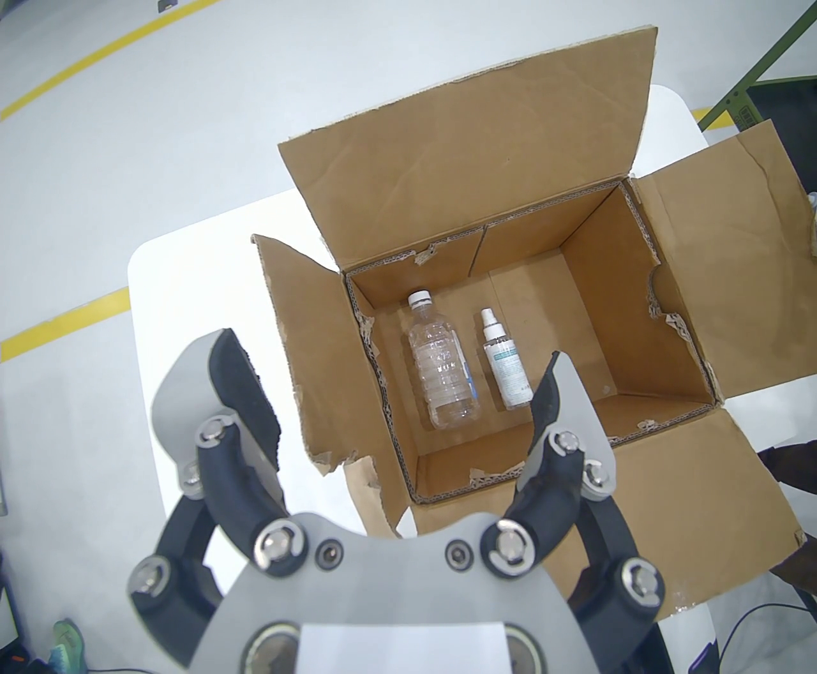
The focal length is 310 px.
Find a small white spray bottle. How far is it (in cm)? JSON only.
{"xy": [504, 362], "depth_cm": 39.6}
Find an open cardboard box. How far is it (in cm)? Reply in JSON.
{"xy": [646, 267], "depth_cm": 29.5}
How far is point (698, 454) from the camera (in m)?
0.239
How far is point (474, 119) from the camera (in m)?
0.229
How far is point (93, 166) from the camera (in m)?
1.280
